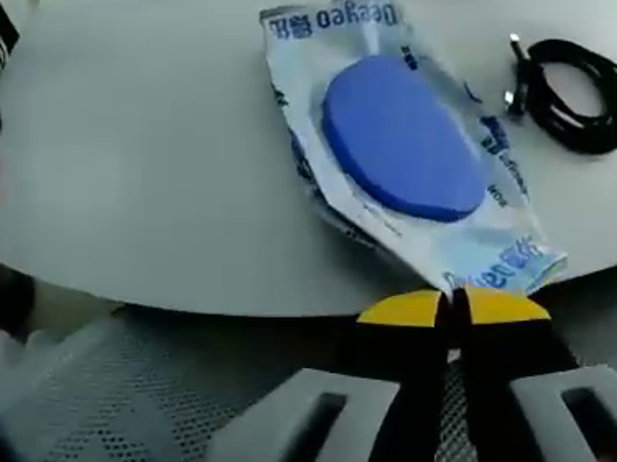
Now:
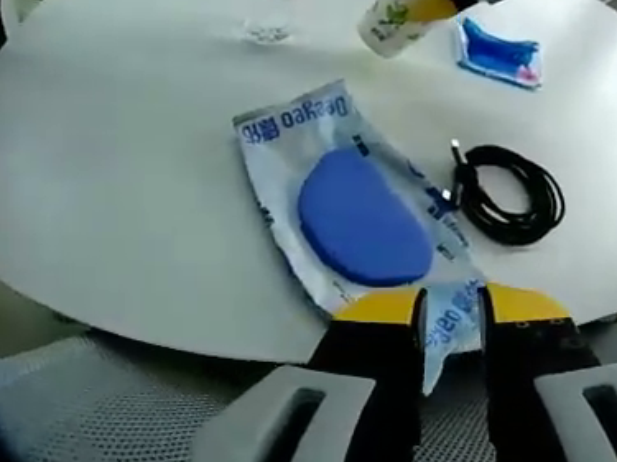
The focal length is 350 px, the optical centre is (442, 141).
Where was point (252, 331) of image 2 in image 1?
[286, 282]
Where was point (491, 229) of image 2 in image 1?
[564, 135]
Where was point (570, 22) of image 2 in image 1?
out of view
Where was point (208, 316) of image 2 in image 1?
[236, 271]
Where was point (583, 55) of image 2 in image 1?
out of view
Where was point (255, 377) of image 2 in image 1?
[294, 335]
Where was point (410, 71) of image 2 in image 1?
out of view
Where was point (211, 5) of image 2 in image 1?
out of view
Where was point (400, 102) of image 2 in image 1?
out of view
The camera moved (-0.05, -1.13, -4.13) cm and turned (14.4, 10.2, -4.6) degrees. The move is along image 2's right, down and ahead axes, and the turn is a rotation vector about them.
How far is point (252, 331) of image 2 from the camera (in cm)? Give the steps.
Same point in image 1: (286, 282)
Lens distortion: too large to triangulate
Estimated depth ≈ 15.5 cm
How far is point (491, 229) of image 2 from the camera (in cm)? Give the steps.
Same point in image 1: (564, 135)
Lens distortion: small
Corrected for the turn = (564, 135) rotated by (-14.4, -10.2, 4.6) degrees = (496, 230)
Disparity in x = 496 - 491 = 5 px, too small to triangulate
Estimated depth ≈ 27.3 cm
